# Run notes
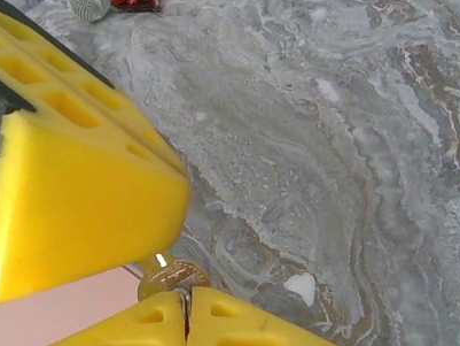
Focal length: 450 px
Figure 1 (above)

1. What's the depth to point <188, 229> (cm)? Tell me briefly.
Point <188, 229> sits 33.8 cm from the camera.
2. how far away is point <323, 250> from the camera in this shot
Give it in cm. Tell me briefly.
From the lens, point <323, 250> is about 31.2 cm away.
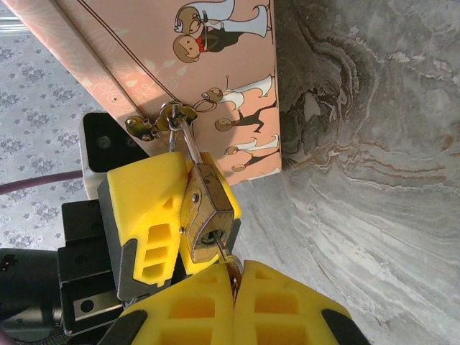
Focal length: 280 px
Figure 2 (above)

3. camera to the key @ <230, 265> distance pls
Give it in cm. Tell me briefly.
From the lens, the key @ <230, 265> is about 8.7 cm away.
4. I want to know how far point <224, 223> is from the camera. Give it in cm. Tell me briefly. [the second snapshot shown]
The distance from the camera to point <224, 223> is 9.5 cm.
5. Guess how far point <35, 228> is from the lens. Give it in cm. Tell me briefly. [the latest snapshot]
The depth at point <35, 228> is 64.9 cm.
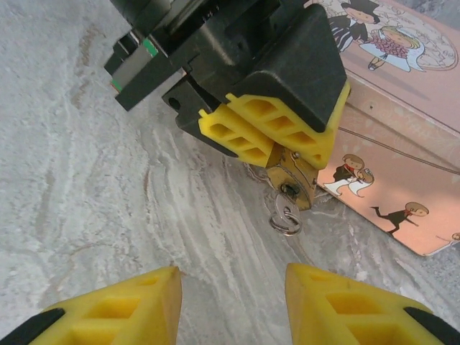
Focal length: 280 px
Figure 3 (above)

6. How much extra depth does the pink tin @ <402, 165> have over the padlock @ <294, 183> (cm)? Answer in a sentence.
Along the optical axis, the pink tin @ <402, 165> lies beyond the padlock @ <294, 183> by 4.0 cm.
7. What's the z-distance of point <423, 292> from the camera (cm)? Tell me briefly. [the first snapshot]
The distance from the camera to point <423, 292> is 28.6 cm.
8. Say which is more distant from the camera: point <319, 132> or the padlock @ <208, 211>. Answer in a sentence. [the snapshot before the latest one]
From the camera's viewpoint, the farther of point <319, 132> and the padlock @ <208, 211> is point <319, 132>.
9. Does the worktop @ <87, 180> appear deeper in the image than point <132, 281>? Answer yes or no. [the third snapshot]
yes
